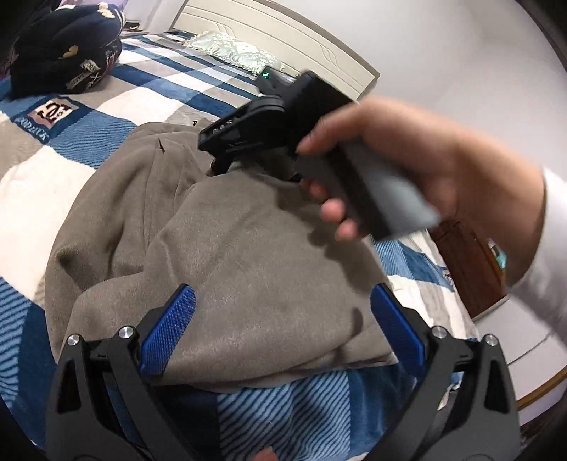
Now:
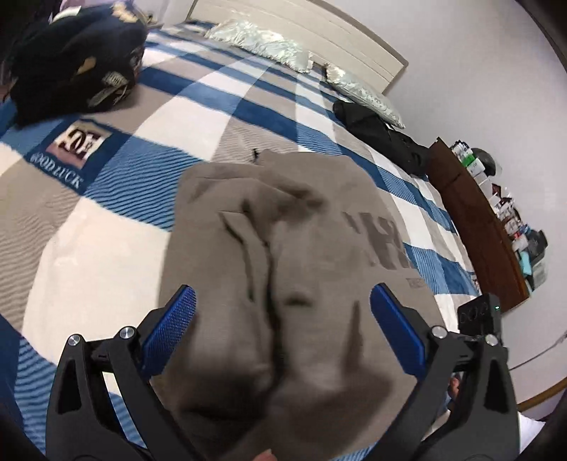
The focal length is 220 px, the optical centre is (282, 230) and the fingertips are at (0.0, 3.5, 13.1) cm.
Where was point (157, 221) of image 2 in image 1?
[94, 164]
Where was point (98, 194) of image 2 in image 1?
[57, 144]
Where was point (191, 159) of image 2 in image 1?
[136, 128]
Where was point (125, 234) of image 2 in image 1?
[67, 170]
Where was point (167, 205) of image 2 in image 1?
[105, 155]
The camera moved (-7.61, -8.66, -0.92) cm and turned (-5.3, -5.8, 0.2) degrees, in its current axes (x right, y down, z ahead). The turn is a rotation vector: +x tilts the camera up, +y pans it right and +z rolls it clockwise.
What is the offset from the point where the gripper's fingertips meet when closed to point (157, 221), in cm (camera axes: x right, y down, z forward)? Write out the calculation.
Same point in image 1: (94, 164)
Lens distortion: too large to triangulate
Depth by eye ≈ 20.5 cm
Right of the camera ≈ -13.1 cm
Down from the camera ≈ -0.9 cm
From the fingertips = (right, down, depth) − fingertips = (-13.1, -0.9, 20.5) − (0.0, 3.5, 13.1) = (-13.1, -4.4, 7.4) cm
If I closed now, would that point be between the fingertips? no
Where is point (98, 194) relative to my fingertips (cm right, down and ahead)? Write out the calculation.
Same point in image 1: (57, 144)
Lens distortion: too large to triangulate
Depth by eye ≈ 17.8 cm
Right of the camera ≈ -20.4 cm
Down from the camera ≈ -4.0 cm
From the fingertips = (right, down, depth) − fingertips = (-20.4, -4.0, 17.8) − (0.0, 3.5, 13.1) = (-20.4, -7.5, 4.7) cm
If I closed now, would that point be between the fingertips? no
